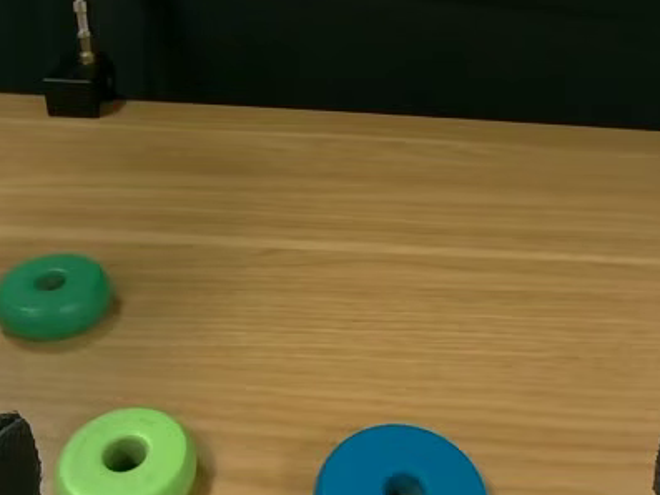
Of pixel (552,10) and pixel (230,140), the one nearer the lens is pixel (230,140).
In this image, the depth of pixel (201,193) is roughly 18.6 in.
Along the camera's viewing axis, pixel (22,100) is 23.7 in out.
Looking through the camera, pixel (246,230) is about 17.1 in away.
